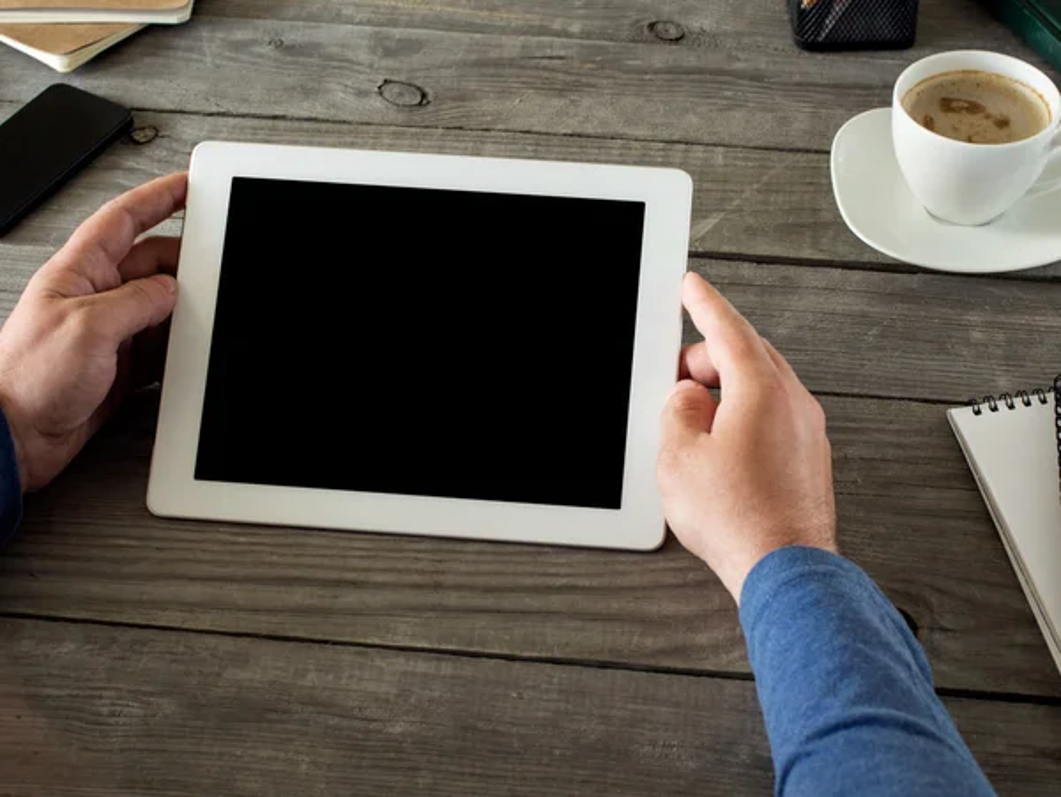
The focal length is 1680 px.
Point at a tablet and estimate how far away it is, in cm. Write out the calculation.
Position in the image: (423, 345)
Edges: (168, 350), (678, 345)
Size in the image = sqrt((678 - 168)**2 + (350 - 345)**2) = 510 px
True size ~ 23.8 cm
Distance = focal length * true size / size in the image = 1680 * 23.8 / 510 = 78.4 cm
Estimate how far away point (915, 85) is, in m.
0.84
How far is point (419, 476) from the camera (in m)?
0.78
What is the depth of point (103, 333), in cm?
77.7
